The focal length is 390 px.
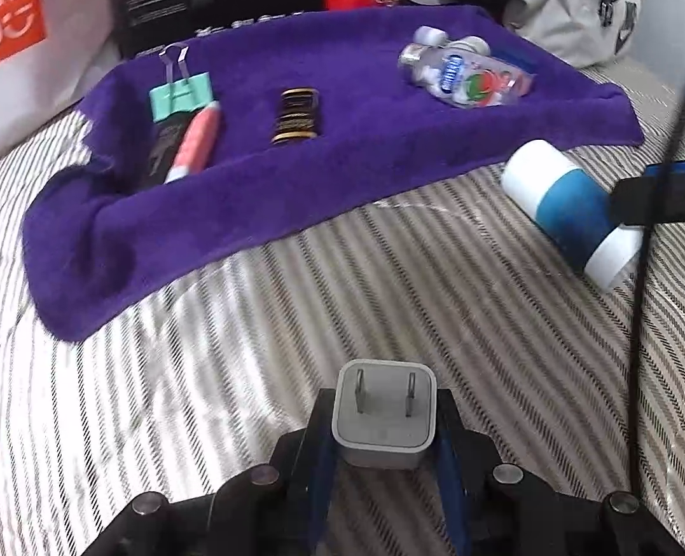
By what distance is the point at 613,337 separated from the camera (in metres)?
0.135

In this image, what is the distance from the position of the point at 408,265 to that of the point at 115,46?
368 millimetres

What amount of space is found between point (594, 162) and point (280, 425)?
0.801ft

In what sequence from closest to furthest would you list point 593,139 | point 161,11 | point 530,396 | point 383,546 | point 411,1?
point 383,546
point 530,396
point 593,139
point 161,11
point 411,1

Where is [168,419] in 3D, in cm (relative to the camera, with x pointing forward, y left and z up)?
(12.4, 6.3, -4.9)

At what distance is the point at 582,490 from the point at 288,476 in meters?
0.100

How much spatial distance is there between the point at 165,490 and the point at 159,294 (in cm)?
8.2

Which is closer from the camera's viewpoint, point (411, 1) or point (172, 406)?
point (172, 406)

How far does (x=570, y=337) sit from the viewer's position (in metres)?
0.137

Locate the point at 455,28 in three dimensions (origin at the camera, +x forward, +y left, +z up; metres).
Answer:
(0.309, -0.101, 0.244)

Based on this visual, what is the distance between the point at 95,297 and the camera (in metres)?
0.140

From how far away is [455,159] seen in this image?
0.185 m

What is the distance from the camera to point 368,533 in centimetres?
9.9

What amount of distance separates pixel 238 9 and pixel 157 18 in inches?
3.22

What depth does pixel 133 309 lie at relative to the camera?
152mm

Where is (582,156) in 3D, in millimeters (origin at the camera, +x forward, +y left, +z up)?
(217, -158, 85)

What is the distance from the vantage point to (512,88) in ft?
0.675

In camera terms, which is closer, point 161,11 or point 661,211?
point 661,211

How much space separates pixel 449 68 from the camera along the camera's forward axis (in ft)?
0.717

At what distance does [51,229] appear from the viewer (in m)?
0.123

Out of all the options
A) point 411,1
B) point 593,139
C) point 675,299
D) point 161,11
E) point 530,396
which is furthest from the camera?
point 411,1

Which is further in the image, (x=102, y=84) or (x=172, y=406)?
(x=102, y=84)

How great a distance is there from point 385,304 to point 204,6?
35.2 centimetres
